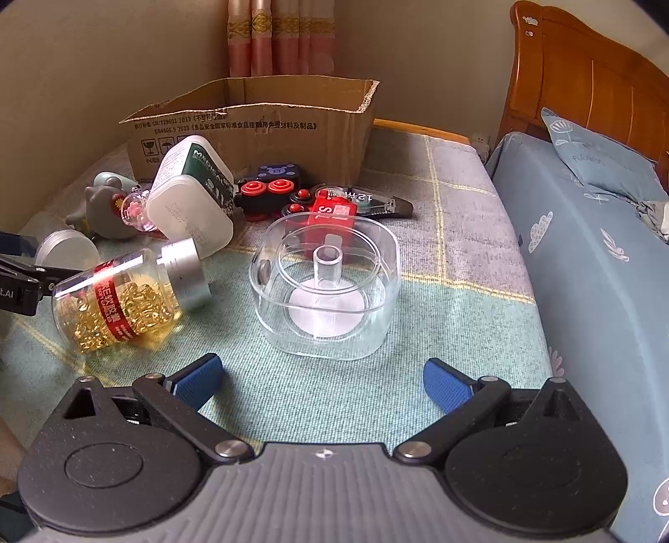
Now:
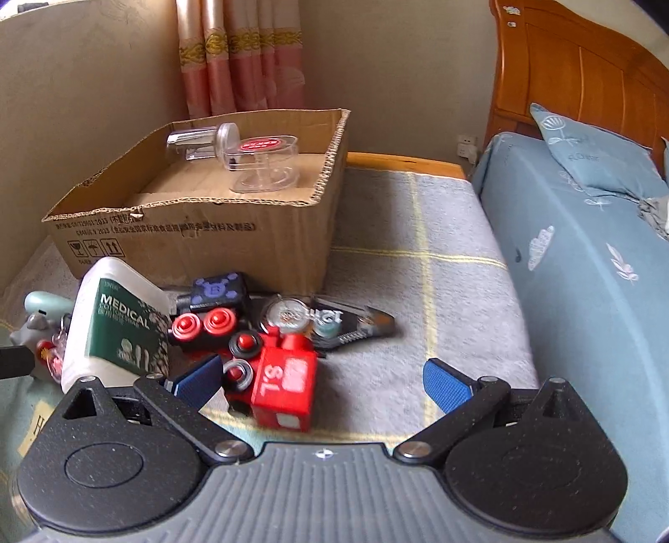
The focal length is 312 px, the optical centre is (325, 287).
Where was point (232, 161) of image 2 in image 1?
hidden
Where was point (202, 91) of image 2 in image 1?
[245, 63]
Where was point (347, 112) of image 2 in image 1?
[377, 82]
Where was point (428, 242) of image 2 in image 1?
[438, 175]
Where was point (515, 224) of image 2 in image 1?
[519, 213]
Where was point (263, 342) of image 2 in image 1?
[315, 197]
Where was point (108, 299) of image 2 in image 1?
[199, 153]
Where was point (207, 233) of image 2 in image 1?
[276, 130]
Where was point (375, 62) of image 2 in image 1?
[400, 58]
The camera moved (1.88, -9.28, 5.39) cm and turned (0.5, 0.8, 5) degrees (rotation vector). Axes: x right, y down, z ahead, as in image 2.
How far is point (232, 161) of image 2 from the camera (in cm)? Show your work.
Match in image 1: hidden, so can't triangulate
Depth by eye ≈ 29.9 cm
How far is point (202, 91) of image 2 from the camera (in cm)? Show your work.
Match in image 1: (245, 63)
Lens distortion: too large to triangulate
Depth by eye ≈ 54.3 cm
